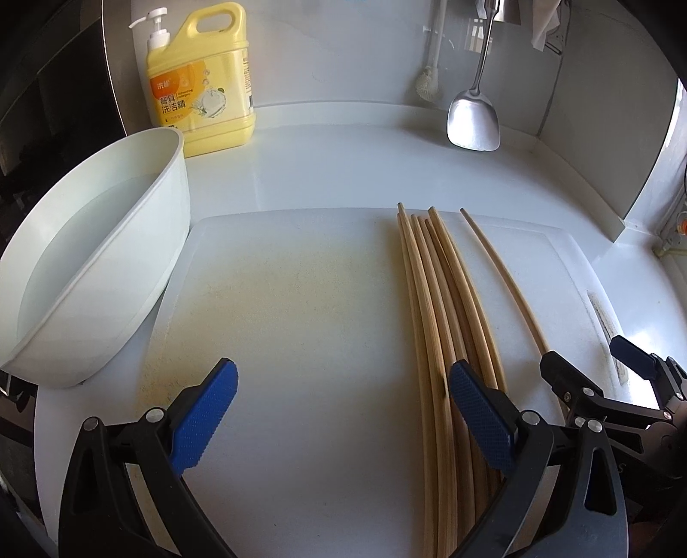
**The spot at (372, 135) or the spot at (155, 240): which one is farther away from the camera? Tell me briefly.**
The spot at (372, 135) is the more distant one.

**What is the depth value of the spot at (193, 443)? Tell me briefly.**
The camera is 6.4 centimetres from the spot at (193, 443).

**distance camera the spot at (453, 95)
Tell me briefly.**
It's 32.6 centimetres away.

